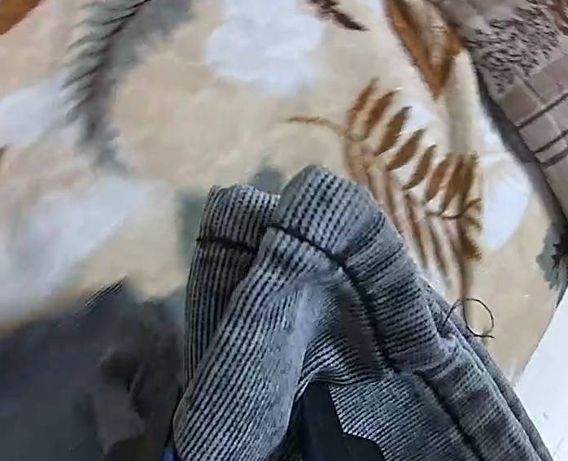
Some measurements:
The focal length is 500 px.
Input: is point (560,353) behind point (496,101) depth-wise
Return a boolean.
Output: true
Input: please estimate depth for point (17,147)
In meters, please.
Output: 0.217 m
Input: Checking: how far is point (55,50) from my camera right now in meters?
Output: 0.251 m
